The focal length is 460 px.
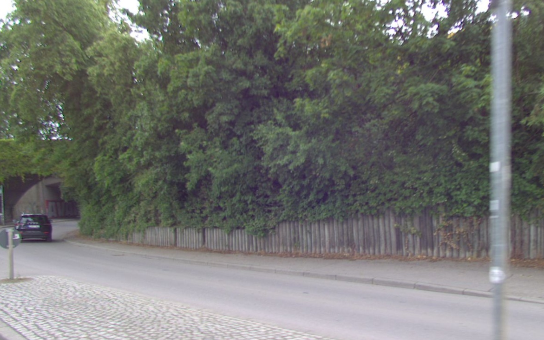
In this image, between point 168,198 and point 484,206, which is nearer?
point 484,206

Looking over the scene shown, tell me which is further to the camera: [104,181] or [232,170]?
[104,181]

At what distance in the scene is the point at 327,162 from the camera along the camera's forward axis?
40.0 feet

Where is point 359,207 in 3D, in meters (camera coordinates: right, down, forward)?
(2.45, 1.01, 12.65)

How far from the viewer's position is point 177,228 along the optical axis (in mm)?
18648

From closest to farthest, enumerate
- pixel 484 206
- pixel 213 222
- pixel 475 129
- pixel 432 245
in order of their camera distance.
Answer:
pixel 475 129
pixel 484 206
pixel 432 245
pixel 213 222

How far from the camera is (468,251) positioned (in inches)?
438

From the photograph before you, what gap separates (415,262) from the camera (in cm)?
1110

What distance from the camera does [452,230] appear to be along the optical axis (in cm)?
1139

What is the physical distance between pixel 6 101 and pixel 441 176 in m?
24.5

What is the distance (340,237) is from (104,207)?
15403 mm

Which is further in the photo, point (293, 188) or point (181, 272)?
point (293, 188)

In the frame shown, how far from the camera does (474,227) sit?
1104 cm

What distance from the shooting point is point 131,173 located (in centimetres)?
2296

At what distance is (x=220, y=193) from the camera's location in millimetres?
16478

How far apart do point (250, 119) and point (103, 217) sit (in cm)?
1595

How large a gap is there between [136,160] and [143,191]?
1.26 meters

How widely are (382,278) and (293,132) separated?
442cm

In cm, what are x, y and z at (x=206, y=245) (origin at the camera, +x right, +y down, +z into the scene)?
(-240, 273, 1730)

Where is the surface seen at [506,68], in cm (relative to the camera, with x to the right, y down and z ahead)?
(125, -53, 240)

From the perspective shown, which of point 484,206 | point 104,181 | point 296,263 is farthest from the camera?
point 104,181

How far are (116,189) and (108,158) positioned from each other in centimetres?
247

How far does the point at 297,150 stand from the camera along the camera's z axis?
42.4 ft
